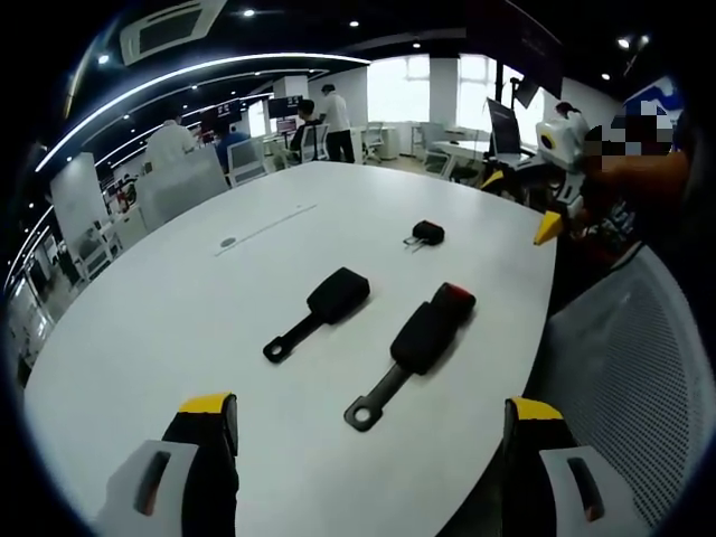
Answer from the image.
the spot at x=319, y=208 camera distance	561 mm.
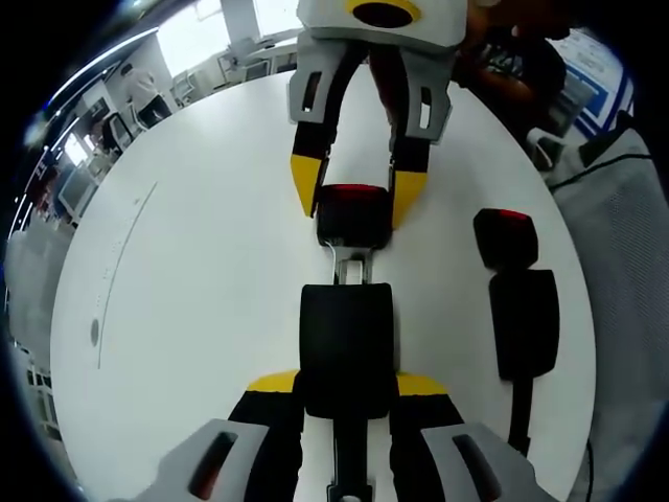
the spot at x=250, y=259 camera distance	163 mm.
